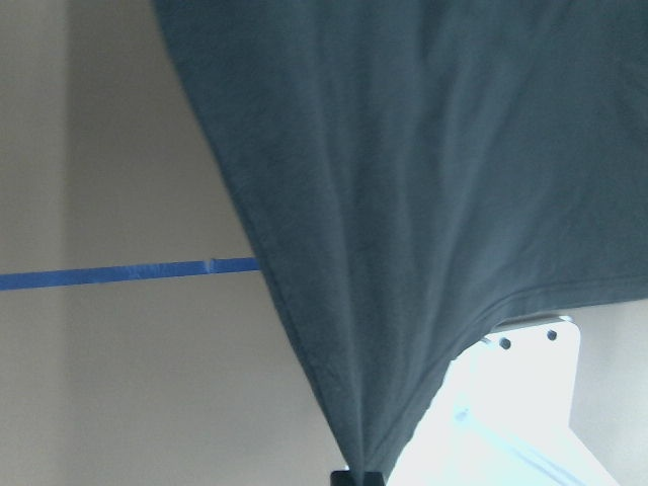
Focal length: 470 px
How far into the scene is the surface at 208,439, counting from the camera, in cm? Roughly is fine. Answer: 35 cm.
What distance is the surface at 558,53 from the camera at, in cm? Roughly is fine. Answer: 36 cm.
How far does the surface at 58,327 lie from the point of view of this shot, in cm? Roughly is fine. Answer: 29 cm.
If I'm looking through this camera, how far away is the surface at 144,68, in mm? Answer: 287 mm.
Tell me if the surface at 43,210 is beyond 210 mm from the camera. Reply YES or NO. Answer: YES.
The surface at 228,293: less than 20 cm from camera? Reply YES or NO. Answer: NO.
